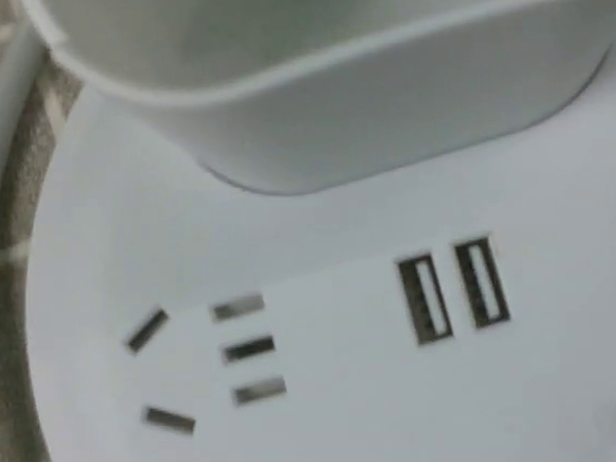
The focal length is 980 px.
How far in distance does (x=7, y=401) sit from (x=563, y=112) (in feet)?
0.359

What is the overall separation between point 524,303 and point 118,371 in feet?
0.199

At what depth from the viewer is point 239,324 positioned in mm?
144

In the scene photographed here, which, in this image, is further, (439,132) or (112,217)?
(112,217)

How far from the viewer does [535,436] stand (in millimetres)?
136

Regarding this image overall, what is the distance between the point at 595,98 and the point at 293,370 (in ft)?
0.193

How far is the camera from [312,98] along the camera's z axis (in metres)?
0.100

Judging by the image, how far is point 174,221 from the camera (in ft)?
0.483

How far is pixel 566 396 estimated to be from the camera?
13.6 centimetres

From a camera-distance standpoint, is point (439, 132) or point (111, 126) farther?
point (111, 126)

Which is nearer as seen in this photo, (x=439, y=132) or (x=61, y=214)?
(x=439, y=132)

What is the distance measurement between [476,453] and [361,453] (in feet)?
0.054

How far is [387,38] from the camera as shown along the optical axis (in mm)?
91

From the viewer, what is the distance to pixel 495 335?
0.455 ft

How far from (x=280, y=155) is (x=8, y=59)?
0.082 metres

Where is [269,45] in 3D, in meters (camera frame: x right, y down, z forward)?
(-0.006, -0.028, 0.149)

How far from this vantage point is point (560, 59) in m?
0.114

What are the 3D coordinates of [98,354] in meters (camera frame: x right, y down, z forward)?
(-0.031, 0.018, 0.147)

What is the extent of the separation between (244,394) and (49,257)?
0.122 feet

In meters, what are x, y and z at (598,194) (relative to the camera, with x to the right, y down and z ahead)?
(0.042, -0.005, 0.139)

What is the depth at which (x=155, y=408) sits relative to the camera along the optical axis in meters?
0.145
